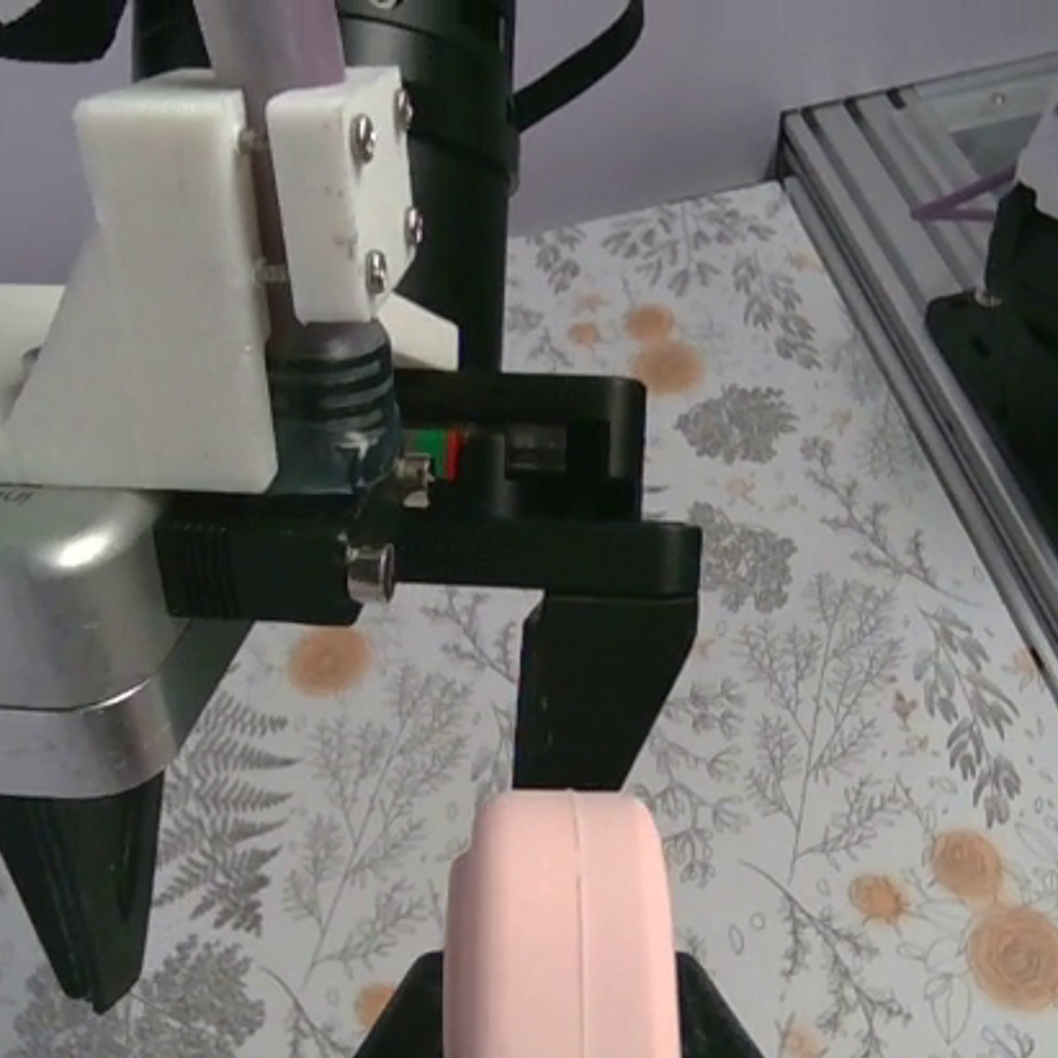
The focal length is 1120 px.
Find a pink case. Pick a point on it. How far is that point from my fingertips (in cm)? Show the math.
Where the fingertips would meet: at (556, 1018), depth ≈ 9.5 cm
Pink case: at (565, 1015), depth ≈ 6.4 cm
Forward = object depth − fingertip depth = 6.4 − 9.5 = -3.1 cm
Right of the fingertips ≈ 0.0 cm
Down from the fingertips ≈ -1.2 cm
Total distance = √(forward² + right² + down²) = √((-3.1)² + 0.0² + (-1.2)²) = 3.3 cm
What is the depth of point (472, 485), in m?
0.143
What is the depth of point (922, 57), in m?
0.740
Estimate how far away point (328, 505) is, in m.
0.090
